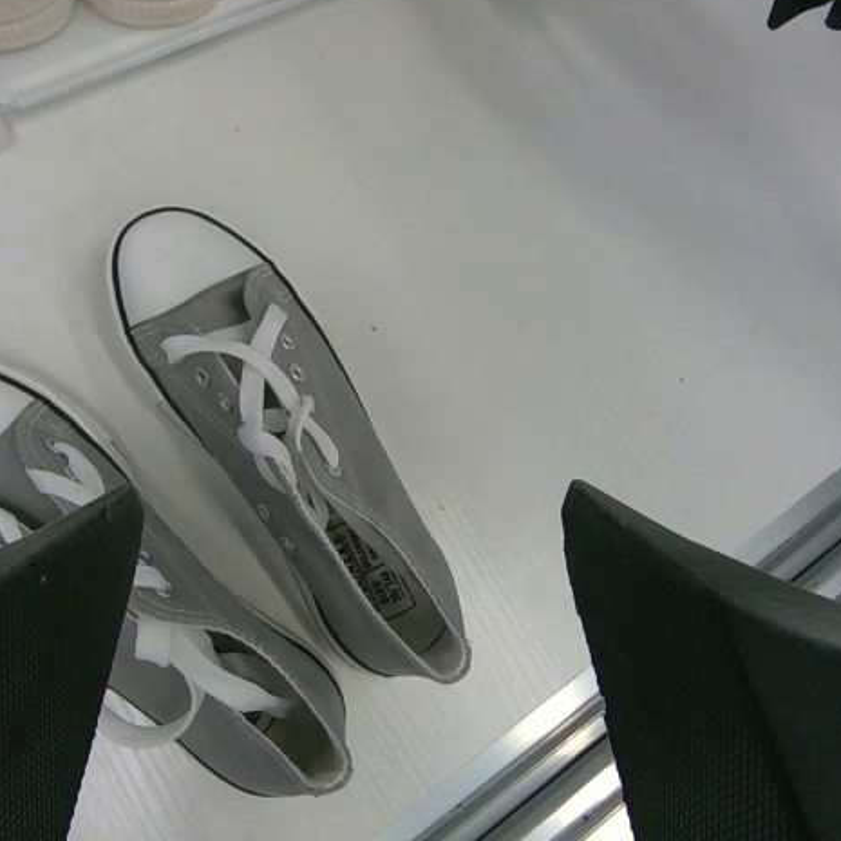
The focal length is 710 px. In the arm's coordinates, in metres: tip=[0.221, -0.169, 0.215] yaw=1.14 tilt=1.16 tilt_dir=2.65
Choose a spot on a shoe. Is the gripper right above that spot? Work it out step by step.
Shoe: at (228, 344)
Going straight down, the gripper lands at: (297, 554)
Gap right in the image ≈ -0.031 m
Gap up in the image ≈ 0.082 m
Image right, in the arm's axes = (cos(yaw), sin(yaw)) = (cos(1.14), sin(1.14)) = (0.418, 0.909)
Image up, in the arm's axes = (-sin(yaw), cos(yaw)) = (-0.909, 0.418)
Move = gap right * image right + gap up * image up = -0.031 * (0.418, 0.909) + 0.082 * (-0.909, 0.418) = (-0.087, 0.006) m
Target = tip + move = (0.221, -0.169) + (-0.087, 0.006) = (0.134, -0.163) m
Length of the move = sqrt((-0.087)^2 + 0.006^2) = 0.087 m
Lined up (within 0.02 m)? 0.087 >= 0.02, so no
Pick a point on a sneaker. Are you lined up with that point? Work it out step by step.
Sneaker: at (116, 4)
Going straight down, the gripper lands at: (297, 554)
Gap right in the image ≈ -0.099 m
Gap up in the image ≈ 0.283 m
Image right, in the arm's axes = (cos(yaw), sin(yaw)) = (cos(1.14), sin(1.14)) = (0.418, 0.909)
Image up, in the arm's axes = (-sin(yaw), cos(yaw)) = (-0.909, 0.418)
Move = gap right * image right + gap up * image up = -0.099 * (0.418, 0.909) + 0.283 * (-0.909, 0.418) = (-0.299, 0.028) m
Target = tip + move = (0.221, -0.169) + (-0.299, 0.028) = (-0.078, -0.141) m
Length of the move = sqrt((-0.299)^2 + 0.028^2) = 0.300 m
Lined up (within 0.02 m)? 0.300 >= 0.02, so no
